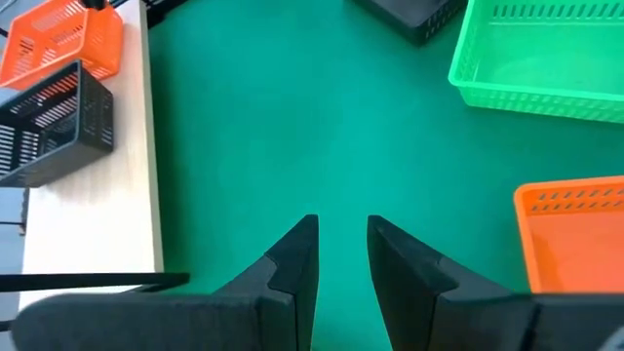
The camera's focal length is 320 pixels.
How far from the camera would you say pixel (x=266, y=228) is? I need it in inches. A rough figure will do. 13 inches
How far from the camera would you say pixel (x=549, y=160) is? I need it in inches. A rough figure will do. 10 inches
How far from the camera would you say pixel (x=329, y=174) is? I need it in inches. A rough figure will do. 13 inches
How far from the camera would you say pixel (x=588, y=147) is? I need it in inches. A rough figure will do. 10 inches
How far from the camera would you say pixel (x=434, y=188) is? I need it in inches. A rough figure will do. 11 inches
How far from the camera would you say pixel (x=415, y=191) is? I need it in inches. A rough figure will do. 11 inches
